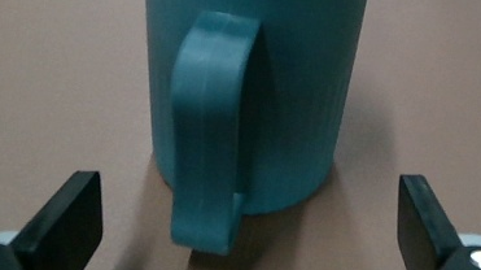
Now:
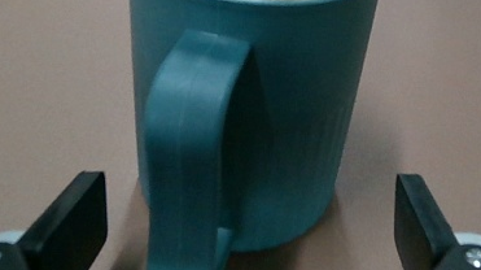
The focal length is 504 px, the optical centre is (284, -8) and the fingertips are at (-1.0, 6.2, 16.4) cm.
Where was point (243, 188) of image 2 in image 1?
[253, 155]
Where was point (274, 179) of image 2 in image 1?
[280, 147]
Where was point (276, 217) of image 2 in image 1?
[283, 182]
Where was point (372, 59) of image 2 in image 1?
[365, 39]
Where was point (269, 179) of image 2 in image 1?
[276, 147]
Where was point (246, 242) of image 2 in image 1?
[256, 204]
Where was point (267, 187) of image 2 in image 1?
[274, 154]
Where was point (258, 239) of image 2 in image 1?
[267, 202]
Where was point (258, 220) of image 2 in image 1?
[266, 184]
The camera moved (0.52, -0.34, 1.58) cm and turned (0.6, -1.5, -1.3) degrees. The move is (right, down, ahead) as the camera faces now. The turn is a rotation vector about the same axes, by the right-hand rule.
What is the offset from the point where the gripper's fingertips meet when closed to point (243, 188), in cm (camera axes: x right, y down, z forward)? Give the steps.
Match in image 1: (253, 155)
Lens distortion: small
Corrected for the turn = (253, 155) rotated by (-0.6, 1.5, 1.3) degrees = (262, 160)
Shift in y = 160 − 188 = -28 px
Pixels from centre = 160 − (-8) = 168 px
Depth = (focal length × move down − pixels from centre × move ahead) ÷ shift = (504 × (-0.34) − 168 × 1.58) ÷ (-28) = (-171.36 − 265.44) ÷ (-28) = -436.8 ÷ (-28) = 15.6 cm
Right of the camera = (x − centre x) × depth ÷ focal length = (243 − 284) × 15.6 ÷ 504 = -1.3 cm
Down from the camera = (y − centre y) × depth ÷ focal length = (188 − (-8)) × 15.6 ÷ 504 = 6.1 cm
Offset = (right, down, depth) − fingertips = (-1.3, 6.1, 15.6) − (-1.0, 6.2, 16.4) = (-0.3, -0.1, -0.8) cm
Between the fingers? yes
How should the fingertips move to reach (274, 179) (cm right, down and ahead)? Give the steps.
Match in image 1: (280, 147)
Lens distortion: small
Corrected for the turn = (280, 147) rotated by (-0.6, 1.5, 1.3) degrees = (290, 153)
Shift in y = 153 − 179 = -26 px
Pixels from centre = 153 − (-8) = 161 px
Depth = (focal length × move down − pixels from centre × move ahead) ÷ shift = (504 × (-0.34) − 161 × 1.58) ÷ (-26) = (-171.36 − 254.38) ÷ (-26) = -425.74 ÷ (-26) = 16.4 cm
Right of the camera = (x − centre x) × depth ÷ focal length = (274 − 284) × 16.4 ÷ 504 = -0.3 cm
Down from the camera = (y − centre y) × depth ÷ focal length = (179 − (-8)) × 16.4 ÷ 504 = 6.1 cm
Offset = (right, down, depth) − fingertips = (-0.3, 6.1, 16.4) − (-1.0, 6.2, 16.4) = (0.7, -0.1, 0.0) cm
Between the fingers? yes
